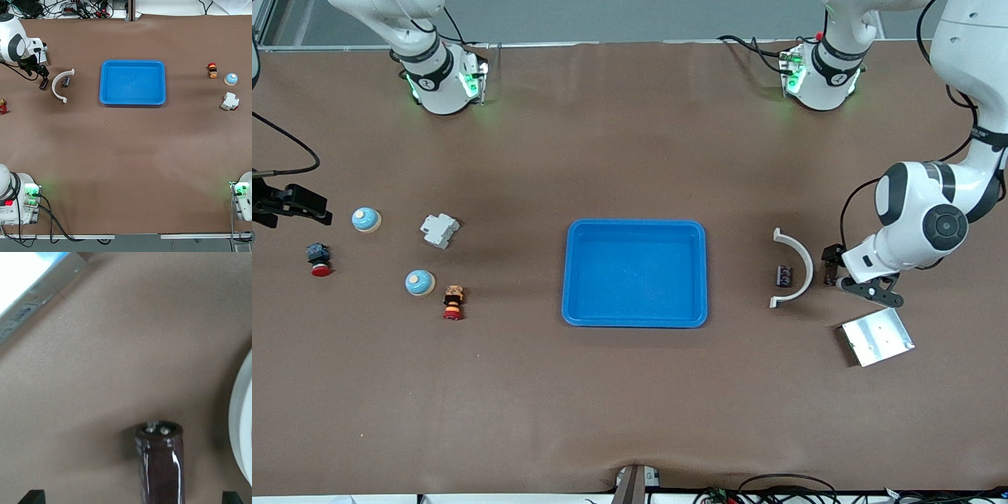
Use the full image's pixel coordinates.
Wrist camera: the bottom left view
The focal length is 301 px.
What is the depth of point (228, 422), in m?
0.20
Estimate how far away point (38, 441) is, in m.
0.20
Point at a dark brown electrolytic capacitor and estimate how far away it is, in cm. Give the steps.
Position in the image: (160, 474)
Edges: (140, 475), (183, 473)
Apparent span = sqrt((183 - 140)^2 + (475 - 473)^2) = 43 px
True span: about 2.6 cm
Distance from the camera = focal length * true span / apparent span = 301 * 2.6 / 43 = 18.2 cm
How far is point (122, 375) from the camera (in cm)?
18.7
